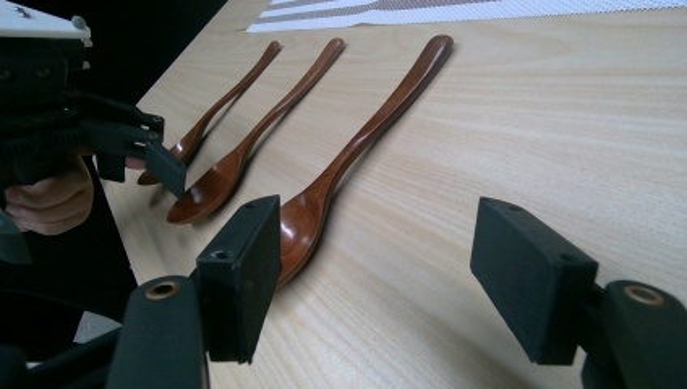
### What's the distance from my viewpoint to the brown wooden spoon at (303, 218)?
About 173 mm from the camera.

